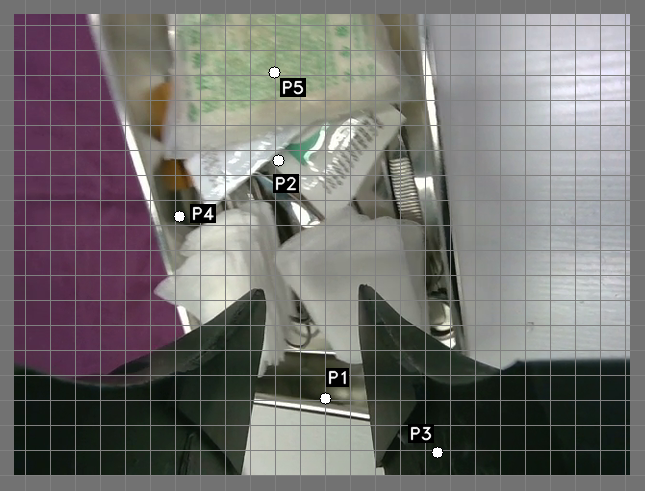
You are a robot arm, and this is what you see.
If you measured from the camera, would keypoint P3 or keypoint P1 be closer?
keypoint P3
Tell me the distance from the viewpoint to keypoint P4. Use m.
0.222
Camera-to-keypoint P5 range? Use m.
0.146
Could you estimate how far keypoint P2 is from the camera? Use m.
0.196
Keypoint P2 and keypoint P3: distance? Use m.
0.166
